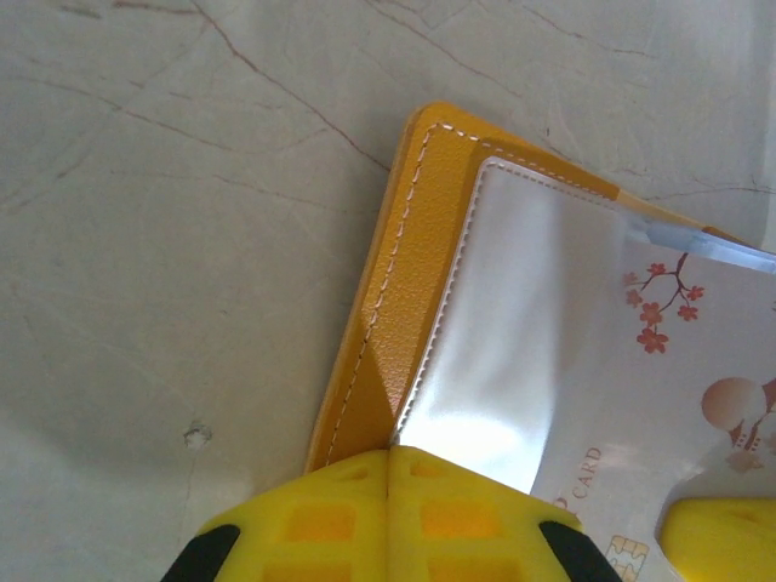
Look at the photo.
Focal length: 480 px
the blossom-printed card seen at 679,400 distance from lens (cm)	11.5
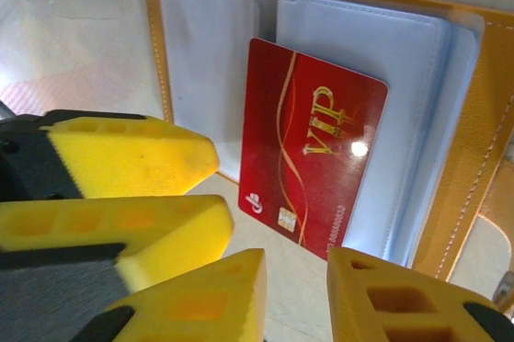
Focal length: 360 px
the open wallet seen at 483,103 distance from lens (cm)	10.1
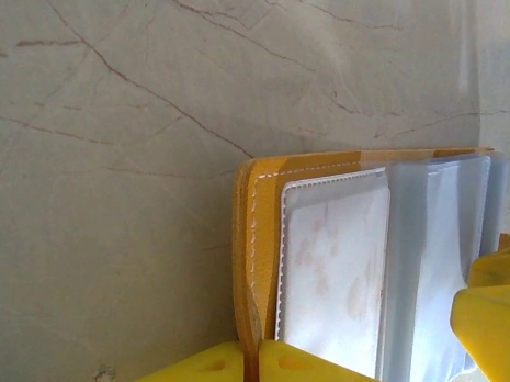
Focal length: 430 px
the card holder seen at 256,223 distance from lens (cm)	9.5
